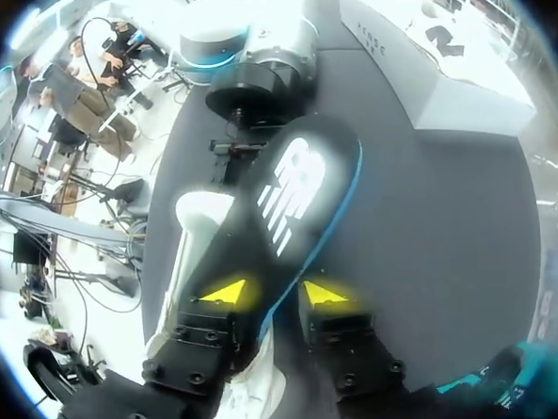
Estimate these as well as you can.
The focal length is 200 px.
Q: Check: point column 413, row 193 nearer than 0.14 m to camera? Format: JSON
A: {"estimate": false}
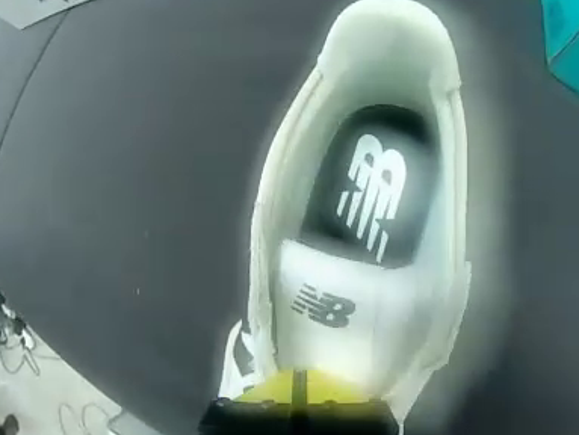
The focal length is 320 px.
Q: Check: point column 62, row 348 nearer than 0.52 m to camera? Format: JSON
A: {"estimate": true}
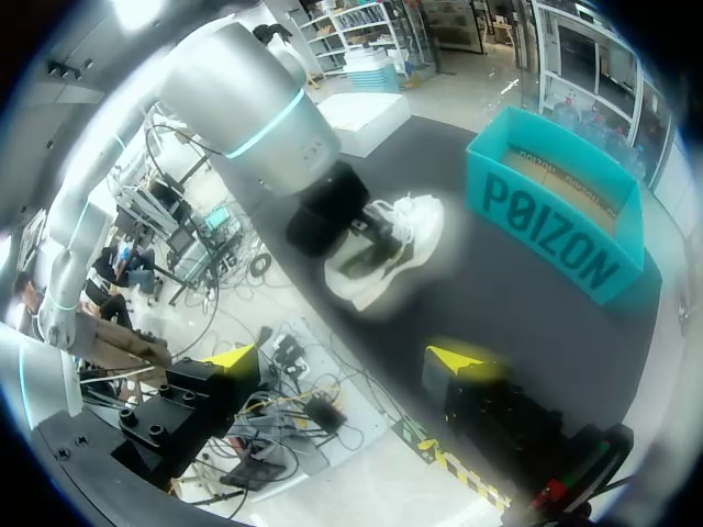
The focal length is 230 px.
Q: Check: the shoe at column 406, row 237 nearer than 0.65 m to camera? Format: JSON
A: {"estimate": true}
